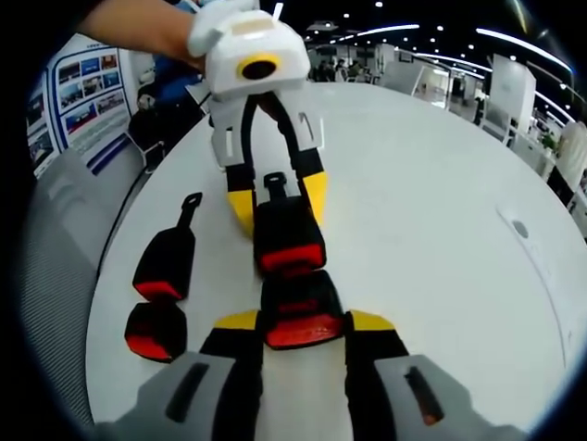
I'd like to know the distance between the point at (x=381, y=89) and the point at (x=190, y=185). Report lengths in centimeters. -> 134.1 cm
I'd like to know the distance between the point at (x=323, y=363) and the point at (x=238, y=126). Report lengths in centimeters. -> 18.8 cm
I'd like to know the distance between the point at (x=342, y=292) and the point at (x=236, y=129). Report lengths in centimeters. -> 15.5 cm
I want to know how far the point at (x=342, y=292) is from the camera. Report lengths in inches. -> 5.3 in
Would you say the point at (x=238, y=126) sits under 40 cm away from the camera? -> yes
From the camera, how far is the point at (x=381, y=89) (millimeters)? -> 1007 mm
